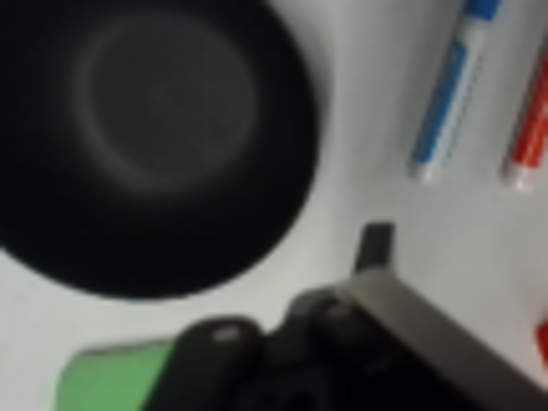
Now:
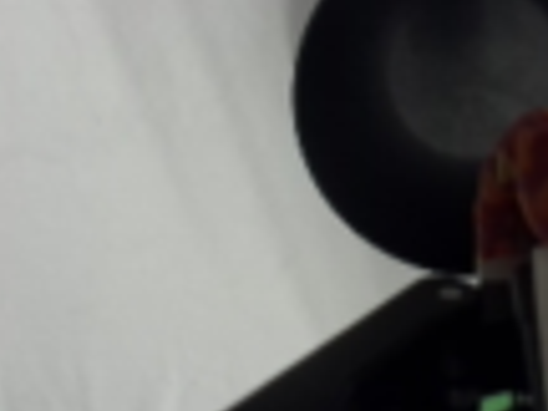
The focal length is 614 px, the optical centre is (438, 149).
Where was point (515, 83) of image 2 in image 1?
[208, 118]
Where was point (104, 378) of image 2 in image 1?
out of view
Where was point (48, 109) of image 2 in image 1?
out of view
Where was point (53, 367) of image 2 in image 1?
out of view
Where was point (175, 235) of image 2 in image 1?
out of view
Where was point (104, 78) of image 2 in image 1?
out of view
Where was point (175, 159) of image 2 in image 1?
out of view
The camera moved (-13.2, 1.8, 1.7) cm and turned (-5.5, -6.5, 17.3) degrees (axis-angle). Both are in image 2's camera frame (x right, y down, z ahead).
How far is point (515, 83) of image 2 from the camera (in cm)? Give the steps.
In image 1: (208, 118)
Lens distortion: small
With the camera's turn undone = (208, 118) rotated by (5.5, 6.5, -17.3) degrees = (275, 119)
Disparity in x = 275 - 515 = -240 px
Pixels from centre = 275 - 438 = -163 px
Depth = (focal length · move right - pixels from centre · move ahead) / disparity = (614 · (-13.2) - (-163) · 1.7) / (-240) = (-8104.8 - (-277.1)) / (-240) = -7827.7 / (-240) = 32.6 cm
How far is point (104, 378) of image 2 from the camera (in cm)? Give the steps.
In image 1: out of view, so can't triangulate
Estimated depth ≈ 38.5 cm
